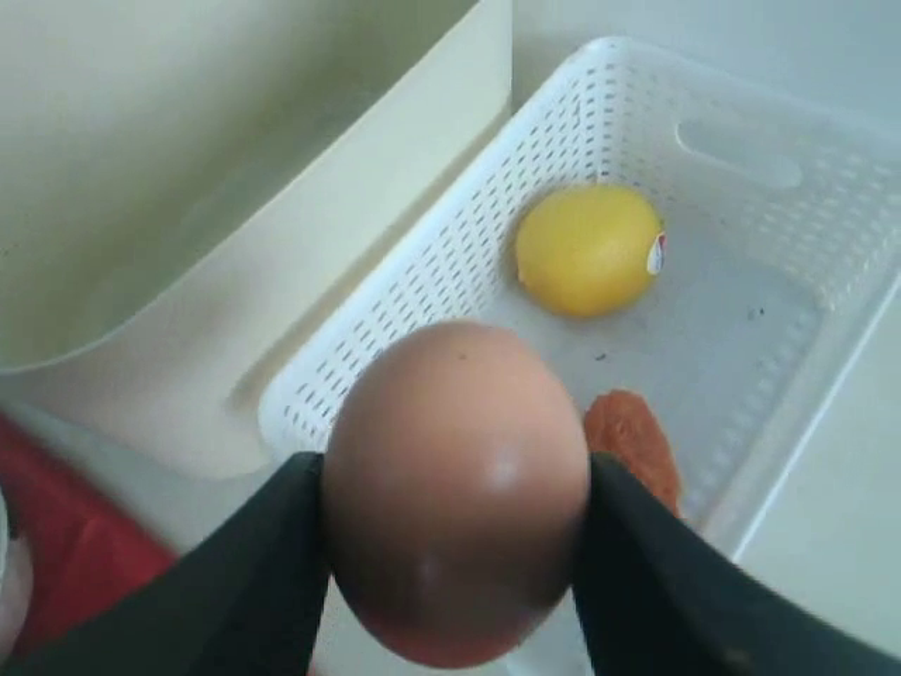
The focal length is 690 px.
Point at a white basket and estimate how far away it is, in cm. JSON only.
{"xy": [777, 200], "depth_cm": 29.0}
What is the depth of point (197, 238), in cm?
38.6
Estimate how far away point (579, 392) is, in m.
0.305
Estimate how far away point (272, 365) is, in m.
0.252
